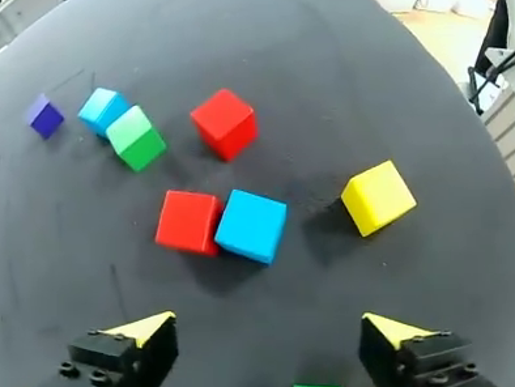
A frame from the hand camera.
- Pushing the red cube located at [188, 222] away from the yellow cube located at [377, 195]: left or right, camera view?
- left
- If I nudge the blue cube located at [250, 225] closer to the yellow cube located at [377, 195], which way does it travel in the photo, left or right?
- right
